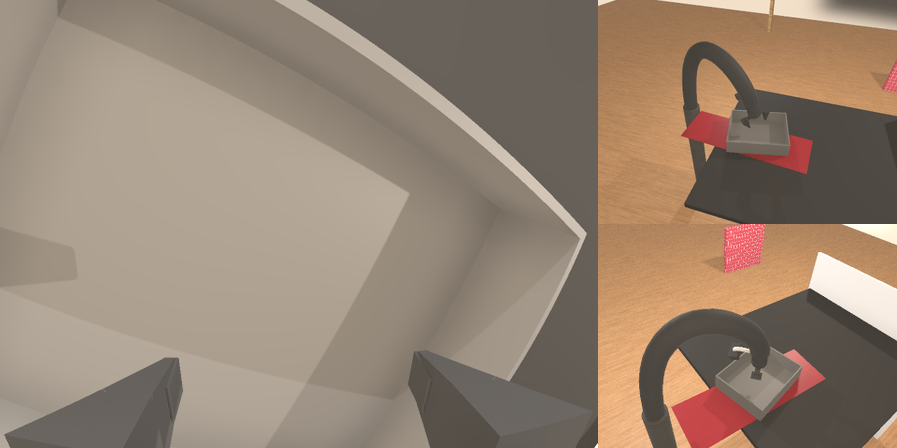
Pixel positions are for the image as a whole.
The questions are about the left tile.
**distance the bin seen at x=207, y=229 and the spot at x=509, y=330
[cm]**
It comes to 17.9cm.

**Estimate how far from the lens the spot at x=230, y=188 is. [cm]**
18.7cm from the camera.

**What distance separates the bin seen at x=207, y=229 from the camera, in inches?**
It's roughly 7.4in from the lens.

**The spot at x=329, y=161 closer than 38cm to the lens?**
yes

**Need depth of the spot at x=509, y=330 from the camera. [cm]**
Looks like 21.7cm.

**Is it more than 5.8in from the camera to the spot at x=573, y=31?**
yes

